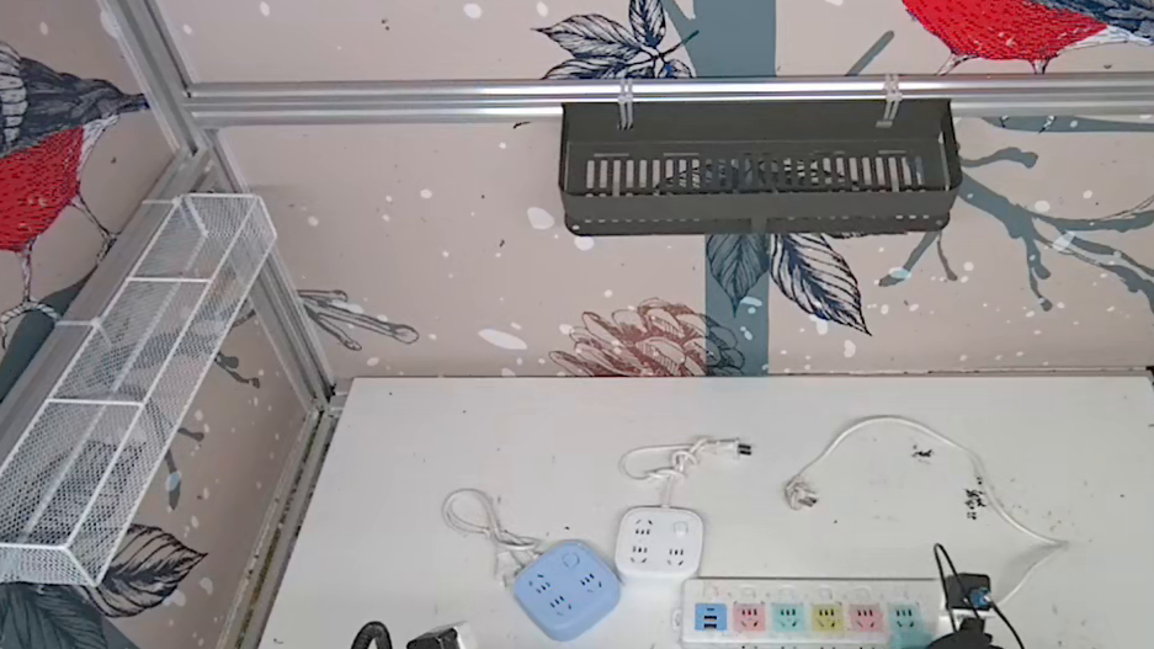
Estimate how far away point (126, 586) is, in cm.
88.4
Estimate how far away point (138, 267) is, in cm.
84.3
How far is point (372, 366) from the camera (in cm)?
126.2
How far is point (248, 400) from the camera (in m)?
1.133
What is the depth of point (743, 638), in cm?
95.3
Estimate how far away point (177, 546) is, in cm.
97.2
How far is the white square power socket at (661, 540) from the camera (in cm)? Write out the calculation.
Physical size ≈ 10.4 cm
Edges: (616, 540), (706, 540)
Apparent size = 706 − 616 = 90 px
Focal length ≈ 900 px
Depth = focal length × physical size ÷ apparent size = 900 × 10.4 ÷ 90 = 104.0 cm
